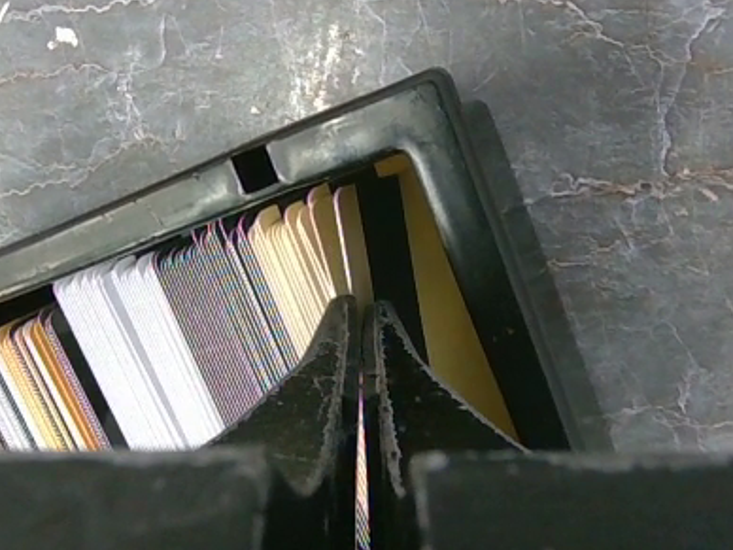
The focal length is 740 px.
Looking through the camera, the point at (628, 0) is about 0.167 meters away.
The nearer to the camera, of the point at (490, 326) and the point at (339, 452), is the point at (339, 452).
In this image, the depth of the point at (643, 360) is roughly 0.193 meters.
The range from the camera to the point at (705, 384) is 0.190 meters.
The point at (444, 201) appears at a camera distance of 0.113 meters.
The distance from the camera to the point at (354, 4) comes out to 0.186 meters.
The estimated distance from the point at (339, 452) to the point at (705, 384) is 0.143 meters.
